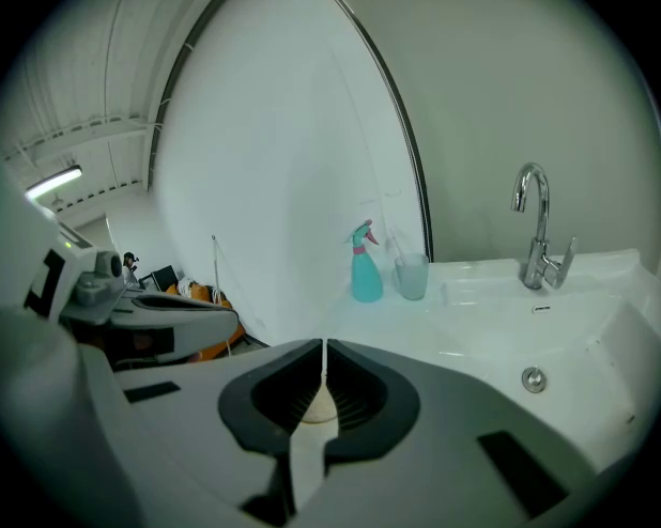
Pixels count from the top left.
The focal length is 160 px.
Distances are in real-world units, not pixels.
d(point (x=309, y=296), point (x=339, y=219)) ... 14 in
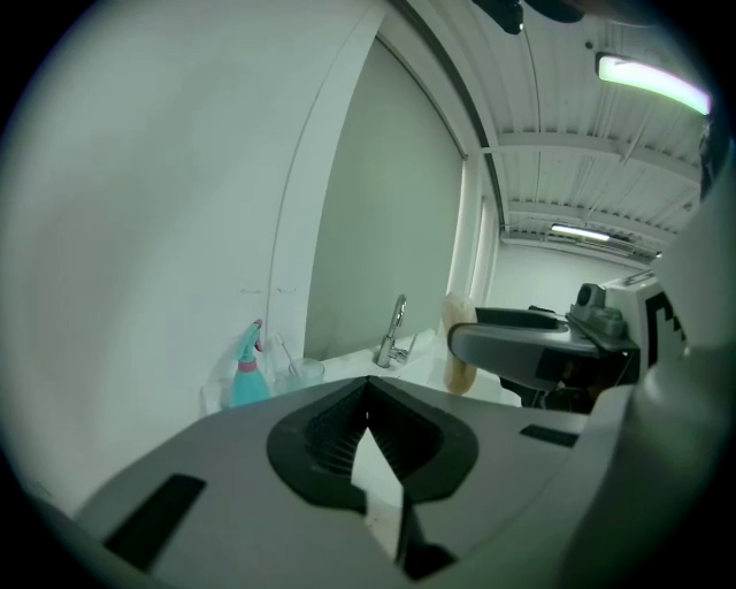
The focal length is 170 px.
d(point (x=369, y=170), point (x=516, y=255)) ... 166 in
